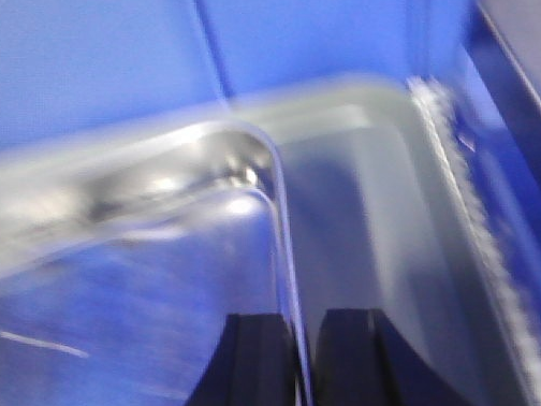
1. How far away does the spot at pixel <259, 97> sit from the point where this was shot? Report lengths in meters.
0.282
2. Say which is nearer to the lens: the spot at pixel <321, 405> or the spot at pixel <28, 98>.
spot at pixel <321, 405>
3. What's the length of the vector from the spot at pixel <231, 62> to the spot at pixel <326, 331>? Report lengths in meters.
0.197
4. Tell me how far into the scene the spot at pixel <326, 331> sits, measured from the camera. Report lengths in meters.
0.099
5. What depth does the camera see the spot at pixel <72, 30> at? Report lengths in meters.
0.251
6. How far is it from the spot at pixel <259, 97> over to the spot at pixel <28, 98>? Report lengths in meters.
0.113
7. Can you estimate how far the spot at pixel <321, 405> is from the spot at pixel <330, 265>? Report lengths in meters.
0.144
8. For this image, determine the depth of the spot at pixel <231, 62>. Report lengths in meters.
0.270
